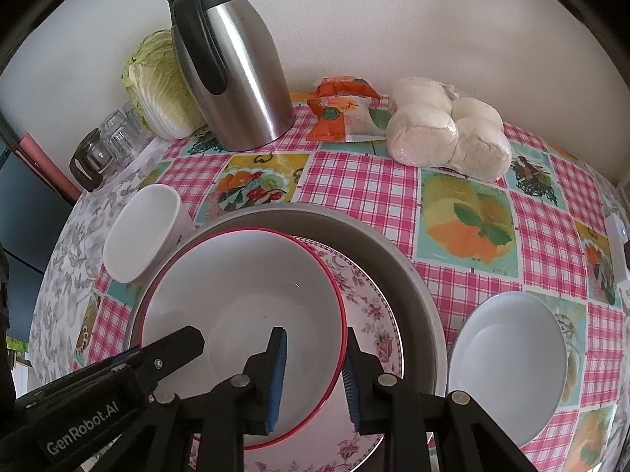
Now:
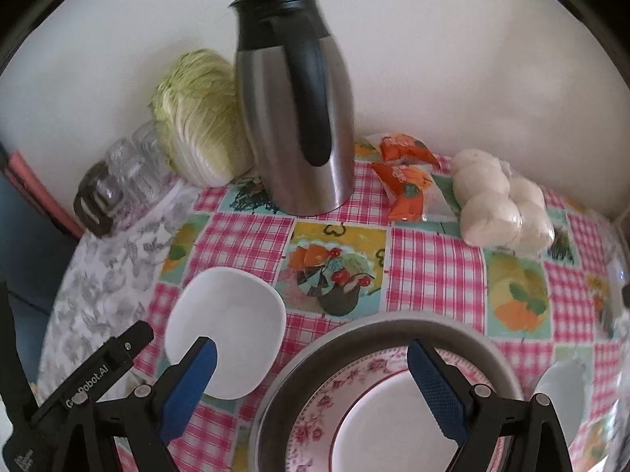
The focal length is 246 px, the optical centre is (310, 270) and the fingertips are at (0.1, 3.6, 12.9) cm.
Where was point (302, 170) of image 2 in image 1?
[235, 111]
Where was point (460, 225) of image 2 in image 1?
[387, 141]
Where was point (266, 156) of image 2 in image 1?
[203, 102]
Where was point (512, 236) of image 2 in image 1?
[450, 150]
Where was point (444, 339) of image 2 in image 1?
[328, 236]
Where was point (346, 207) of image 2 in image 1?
[279, 140]
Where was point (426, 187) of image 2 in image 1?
[349, 110]
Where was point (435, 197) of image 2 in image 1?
[358, 118]
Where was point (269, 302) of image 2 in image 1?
[172, 206]
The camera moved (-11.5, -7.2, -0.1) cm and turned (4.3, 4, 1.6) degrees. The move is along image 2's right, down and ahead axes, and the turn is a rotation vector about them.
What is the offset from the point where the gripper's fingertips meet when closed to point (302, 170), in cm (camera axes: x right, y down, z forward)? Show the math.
In image 1: (235, 111)
Lens distortion: too large to triangulate
Estimated depth ≈ 25.0 cm
Right of the camera ≈ -0.9 cm
Down from the camera ≈ -10.8 cm
Offset = (right, down, depth) − fingertips = (-0.9, -10.8, 25.0) − (0.1, 3.6, 12.9) = (-1.0, -14.4, 12.1) cm
Between the fingers? no
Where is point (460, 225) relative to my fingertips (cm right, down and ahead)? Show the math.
In image 1: (387, 141)
Lens distortion: too large to triangulate
Estimated depth ≈ 25.0 cm
Right of the camera ≈ 17.9 cm
Down from the camera ≈ -5.4 cm
Offset = (right, down, depth) − fingertips = (17.9, -5.4, 25.0) − (0.1, 3.6, 12.9) = (17.8, -9.0, 12.1) cm
Between the fingers? no
